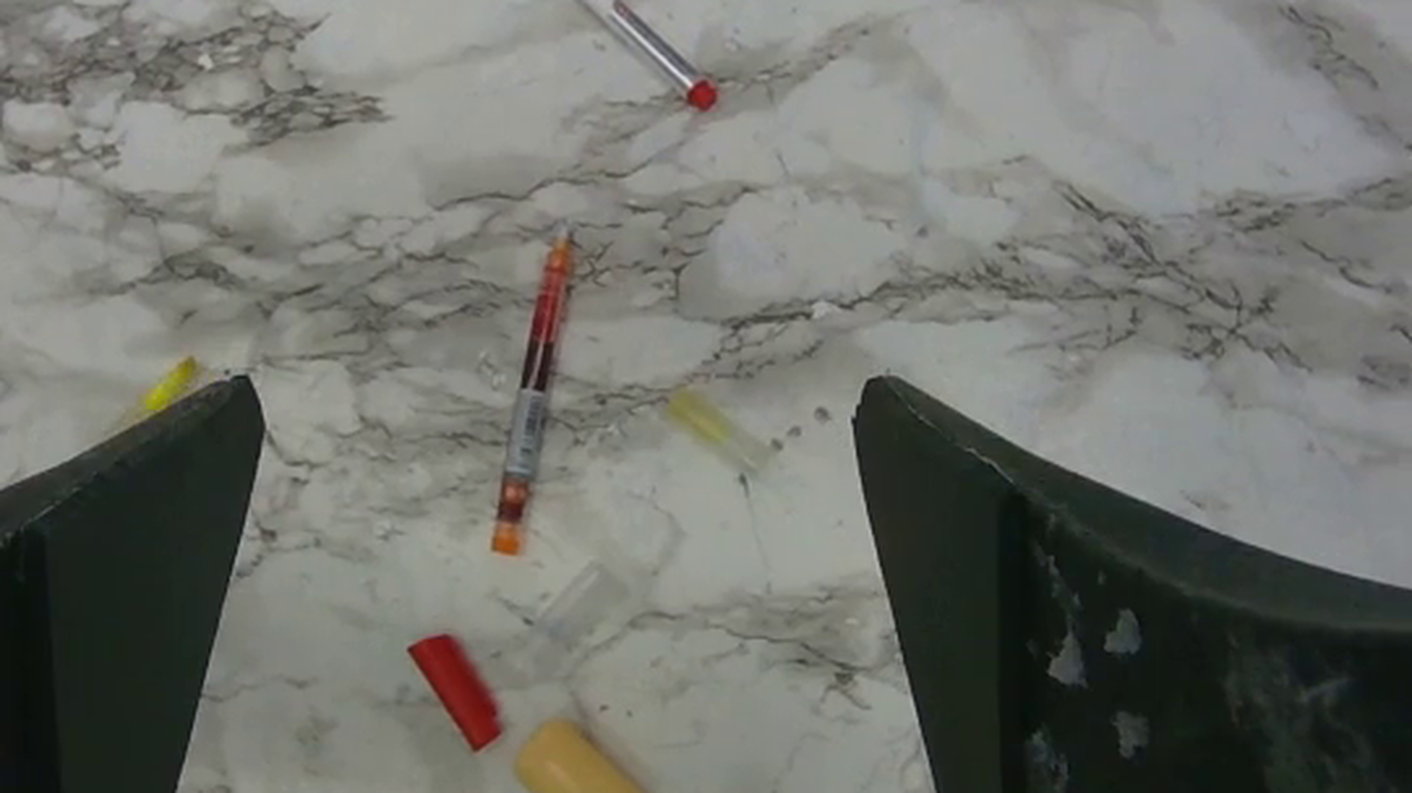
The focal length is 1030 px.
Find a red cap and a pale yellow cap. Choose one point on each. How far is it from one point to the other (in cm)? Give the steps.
Red cap: pixel (452, 689), depth ≈ 34.7 cm
Pale yellow cap: pixel (716, 429), depth ≈ 36.0 cm
Offset in the image plane ≈ 12.6 cm
Depth offset = 36.0 - 34.7 = 1.3 cm
Straight-line distance = √(offset in the image plane² + depth offset²) = √(12.6² + 1.3²) = 12.7 cm
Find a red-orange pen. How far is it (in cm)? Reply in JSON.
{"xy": [533, 389], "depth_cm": 36.9}
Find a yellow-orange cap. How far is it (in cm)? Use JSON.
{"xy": [580, 786], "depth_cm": 32.5}
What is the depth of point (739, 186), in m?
0.382
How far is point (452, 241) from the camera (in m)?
0.398
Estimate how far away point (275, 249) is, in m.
0.412
